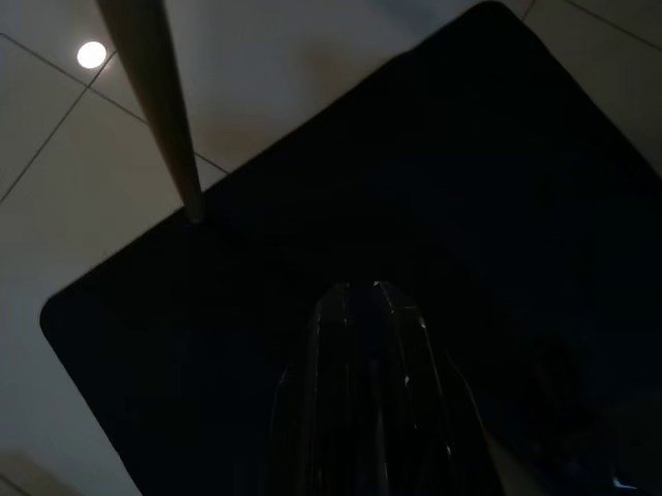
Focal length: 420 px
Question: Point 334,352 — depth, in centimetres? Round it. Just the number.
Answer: 8

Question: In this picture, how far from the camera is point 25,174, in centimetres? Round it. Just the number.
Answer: 72

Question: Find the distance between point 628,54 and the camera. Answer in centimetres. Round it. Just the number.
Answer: 82

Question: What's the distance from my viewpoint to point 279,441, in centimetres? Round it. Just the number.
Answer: 7

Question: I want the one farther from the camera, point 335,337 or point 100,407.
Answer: point 100,407

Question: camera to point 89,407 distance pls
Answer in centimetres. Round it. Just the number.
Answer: 63

